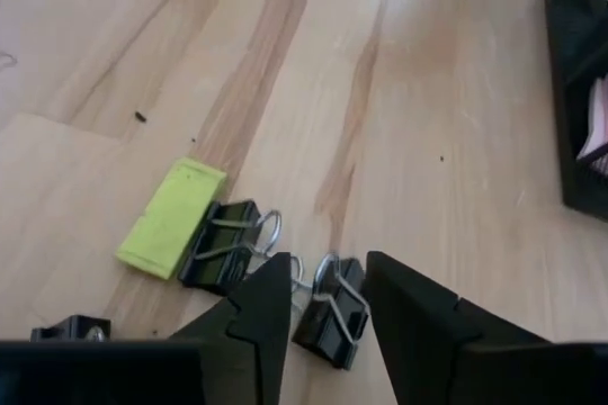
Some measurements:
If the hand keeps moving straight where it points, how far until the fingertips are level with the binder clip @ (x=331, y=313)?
~0.4 in

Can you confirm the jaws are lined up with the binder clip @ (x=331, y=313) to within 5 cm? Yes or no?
Yes

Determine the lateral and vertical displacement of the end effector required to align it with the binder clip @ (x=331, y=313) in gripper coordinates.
Right 0.1 in and down 1.0 in

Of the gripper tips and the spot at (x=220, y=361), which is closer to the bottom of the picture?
The spot at (x=220, y=361)

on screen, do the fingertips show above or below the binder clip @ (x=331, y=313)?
Above

